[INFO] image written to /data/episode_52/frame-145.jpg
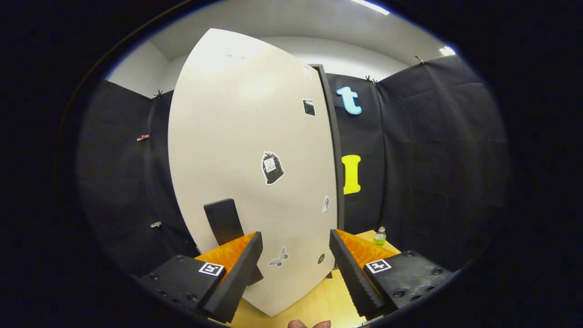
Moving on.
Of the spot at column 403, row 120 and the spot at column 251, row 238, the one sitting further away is the spot at column 403, row 120.
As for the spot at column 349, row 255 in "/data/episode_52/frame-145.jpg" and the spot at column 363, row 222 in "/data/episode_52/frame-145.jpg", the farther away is the spot at column 363, row 222 in "/data/episode_52/frame-145.jpg".
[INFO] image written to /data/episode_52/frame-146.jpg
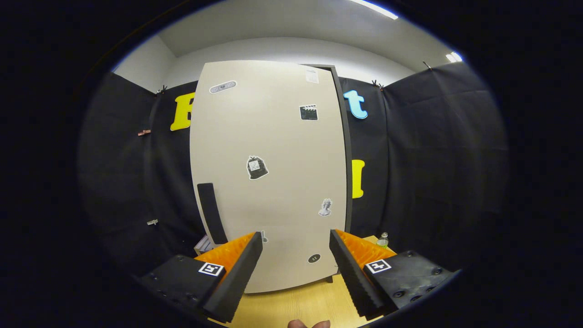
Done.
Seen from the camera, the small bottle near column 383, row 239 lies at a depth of 50 centimetres.
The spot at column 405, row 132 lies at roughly 83 centimetres from the camera.
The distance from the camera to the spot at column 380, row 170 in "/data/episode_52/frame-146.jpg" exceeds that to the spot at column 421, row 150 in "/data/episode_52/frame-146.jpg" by 31 centimetres.
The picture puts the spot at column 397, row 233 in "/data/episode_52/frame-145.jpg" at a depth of 92 centimetres.
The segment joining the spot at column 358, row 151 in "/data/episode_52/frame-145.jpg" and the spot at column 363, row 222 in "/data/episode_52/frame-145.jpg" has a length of 66 centimetres.
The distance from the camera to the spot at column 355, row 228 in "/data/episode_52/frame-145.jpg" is 109 centimetres.
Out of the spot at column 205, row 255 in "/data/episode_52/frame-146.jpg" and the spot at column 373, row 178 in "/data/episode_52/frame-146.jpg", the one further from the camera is the spot at column 373, row 178 in "/data/episode_52/frame-146.jpg".
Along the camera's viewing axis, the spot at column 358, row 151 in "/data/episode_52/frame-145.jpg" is 100 centimetres out.
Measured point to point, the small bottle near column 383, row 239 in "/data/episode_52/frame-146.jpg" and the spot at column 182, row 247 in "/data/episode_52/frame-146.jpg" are 116 centimetres apart.
